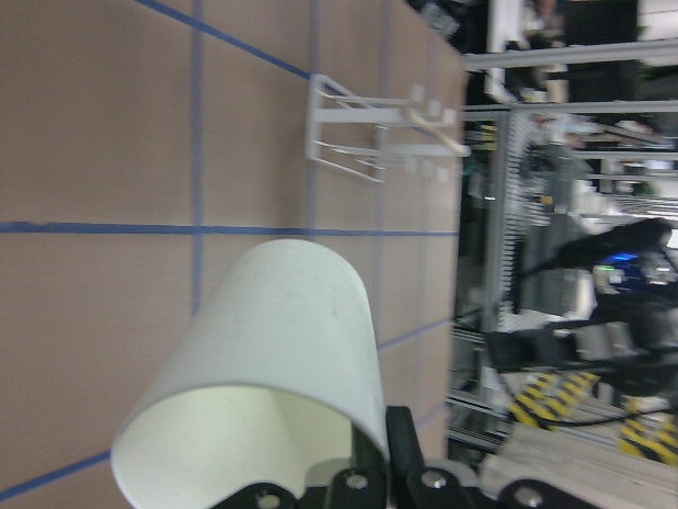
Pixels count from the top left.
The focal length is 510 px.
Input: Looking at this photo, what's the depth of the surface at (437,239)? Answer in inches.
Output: 50.9 in from the camera.
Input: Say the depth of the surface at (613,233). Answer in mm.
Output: It's about 407 mm away.
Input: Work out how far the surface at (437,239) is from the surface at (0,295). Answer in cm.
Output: I get 101.5 cm.
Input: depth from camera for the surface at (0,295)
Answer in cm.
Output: Around 43.7 cm.
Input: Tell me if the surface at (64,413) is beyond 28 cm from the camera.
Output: yes
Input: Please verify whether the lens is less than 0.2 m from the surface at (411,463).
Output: yes
